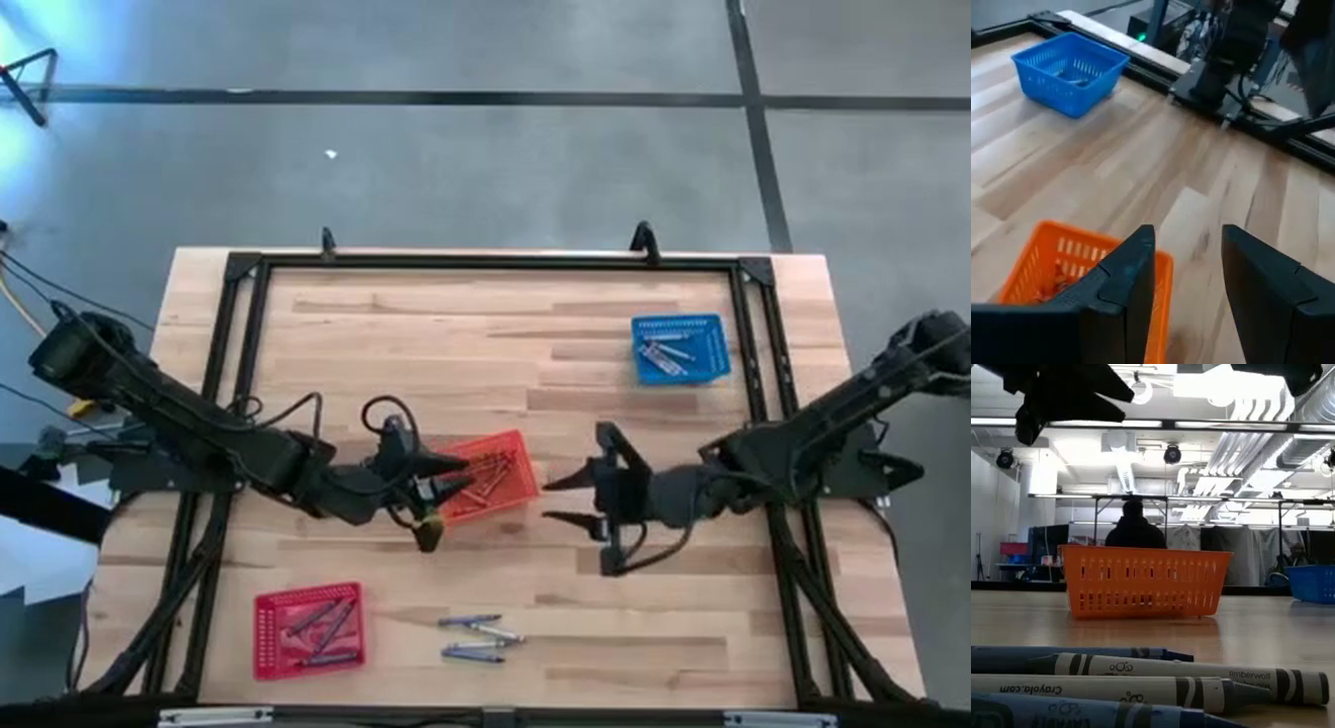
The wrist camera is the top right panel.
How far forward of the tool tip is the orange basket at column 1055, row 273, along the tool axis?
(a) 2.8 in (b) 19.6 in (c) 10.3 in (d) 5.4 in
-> d
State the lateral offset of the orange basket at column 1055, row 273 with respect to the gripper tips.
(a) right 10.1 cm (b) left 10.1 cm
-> b
